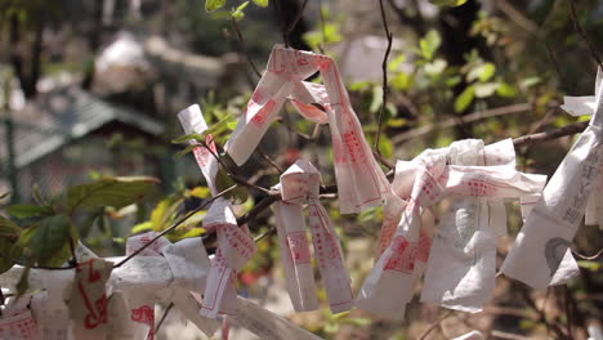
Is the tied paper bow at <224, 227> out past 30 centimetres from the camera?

Yes.

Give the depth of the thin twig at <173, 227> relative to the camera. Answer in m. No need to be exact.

The thin twig at <173, 227> sits about 0.64 metres away.

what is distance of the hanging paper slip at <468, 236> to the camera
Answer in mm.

Depth: 620 millimetres.

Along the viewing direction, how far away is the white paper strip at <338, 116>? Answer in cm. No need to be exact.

64 centimetres, roughly.

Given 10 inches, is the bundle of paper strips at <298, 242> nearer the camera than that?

No.

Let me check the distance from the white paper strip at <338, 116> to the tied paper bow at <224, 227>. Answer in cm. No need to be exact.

10 centimetres or so.

